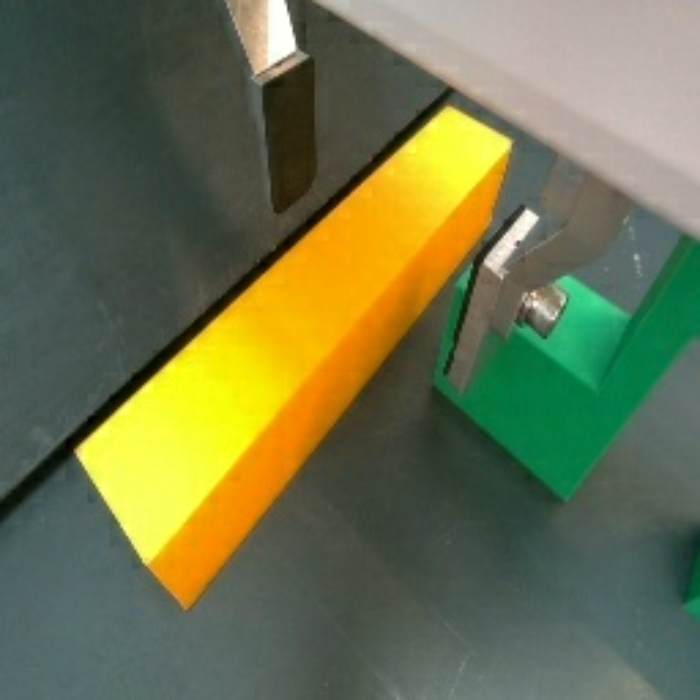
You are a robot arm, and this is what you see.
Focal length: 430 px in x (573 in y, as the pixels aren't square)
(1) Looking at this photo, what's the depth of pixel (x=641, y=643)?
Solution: That's 0.136m.
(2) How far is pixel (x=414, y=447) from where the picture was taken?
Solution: Depth: 0.168m.
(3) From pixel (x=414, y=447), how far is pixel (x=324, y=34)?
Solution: Approximately 0.169m.
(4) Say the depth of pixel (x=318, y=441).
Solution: Roughly 0.167m from the viewpoint.
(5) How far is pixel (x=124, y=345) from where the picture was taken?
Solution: Around 0.167m.
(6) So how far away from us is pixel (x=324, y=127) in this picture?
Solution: About 0.225m from the camera.
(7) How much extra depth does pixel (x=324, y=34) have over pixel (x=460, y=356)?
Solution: Roughly 0.089m farther from the camera.
